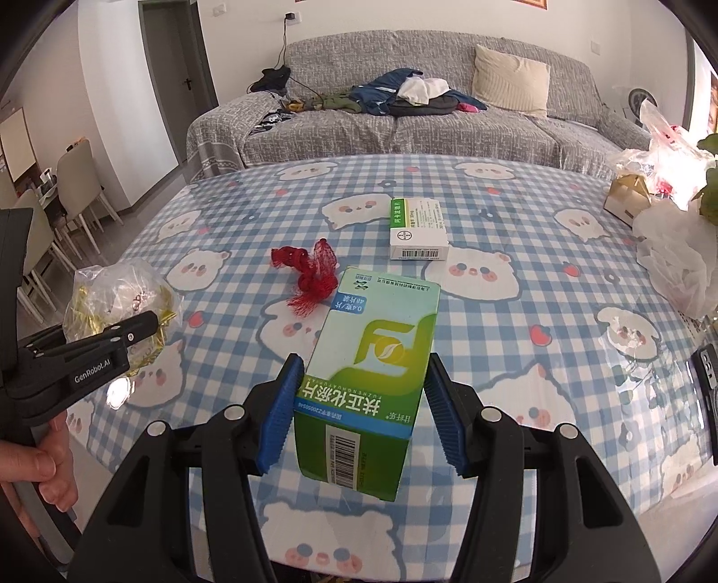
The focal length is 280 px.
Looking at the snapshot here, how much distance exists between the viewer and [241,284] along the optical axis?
29.1 centimetres

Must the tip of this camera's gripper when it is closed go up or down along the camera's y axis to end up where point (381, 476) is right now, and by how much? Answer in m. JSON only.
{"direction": "down", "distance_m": 0.035}

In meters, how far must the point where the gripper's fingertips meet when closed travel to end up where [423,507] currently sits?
0.111

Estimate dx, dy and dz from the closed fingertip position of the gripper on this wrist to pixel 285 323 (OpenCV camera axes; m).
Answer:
(-0.077, -0.007, 0.120)

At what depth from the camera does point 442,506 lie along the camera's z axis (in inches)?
5.36

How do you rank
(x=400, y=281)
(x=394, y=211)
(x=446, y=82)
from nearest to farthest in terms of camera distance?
(x=400, y=281)
(x=394, y=211)
(x=446, y=82)

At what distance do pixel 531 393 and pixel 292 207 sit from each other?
38.0 centimetres

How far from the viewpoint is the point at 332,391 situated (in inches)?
3.86

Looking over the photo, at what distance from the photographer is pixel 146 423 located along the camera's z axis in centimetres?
18.0

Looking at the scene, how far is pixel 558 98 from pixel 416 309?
1.788 m

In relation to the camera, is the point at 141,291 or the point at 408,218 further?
the point at 408,218

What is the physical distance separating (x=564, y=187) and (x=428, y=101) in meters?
0.839

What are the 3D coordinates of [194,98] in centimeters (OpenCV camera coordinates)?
(-219.5, -247.8, 237.4)

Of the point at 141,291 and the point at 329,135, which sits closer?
the point at 141,291

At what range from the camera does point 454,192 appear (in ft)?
1.261

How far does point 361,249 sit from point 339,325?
204 mm

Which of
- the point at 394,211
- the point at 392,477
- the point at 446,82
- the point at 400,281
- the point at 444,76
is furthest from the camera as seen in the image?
the point at 444,76

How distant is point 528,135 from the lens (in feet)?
2.648

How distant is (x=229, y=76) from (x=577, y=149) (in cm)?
211.3

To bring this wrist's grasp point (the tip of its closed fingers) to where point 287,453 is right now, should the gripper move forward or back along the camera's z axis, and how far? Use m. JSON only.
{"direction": "forward", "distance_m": 0.040}

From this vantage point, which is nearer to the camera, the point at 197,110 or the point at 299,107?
the point at 299,107

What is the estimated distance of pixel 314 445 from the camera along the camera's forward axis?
9.5cm

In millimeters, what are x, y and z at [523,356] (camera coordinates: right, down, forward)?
(133, 54, 203)

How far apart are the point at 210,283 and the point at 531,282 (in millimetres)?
366

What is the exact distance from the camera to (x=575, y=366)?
7.35 inches

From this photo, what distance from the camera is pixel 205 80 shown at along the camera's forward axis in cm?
223.1

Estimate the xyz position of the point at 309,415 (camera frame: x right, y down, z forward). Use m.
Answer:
(-0.021, 0.045, 0.092)
